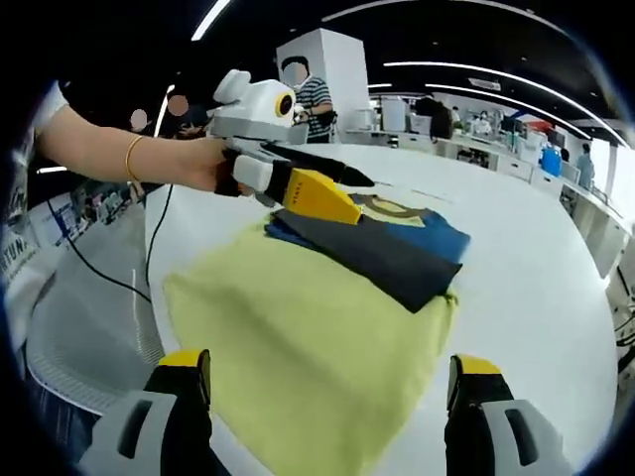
Point (352,320) sits 8.0 inches from the camera.
Along the camera's viewing axis, point (443,408) is 4.3 inches out.
Point (482,257) lies at roughly 10.1 inches from the camera.
Comparing point (268,82) and point (273,136), the smaller distance from the camera belongs to point (268,82).
Point (211,349) is at a depth of 7.2 inches.
Measured from the camera, point (179,345) is 7.4 inches away.
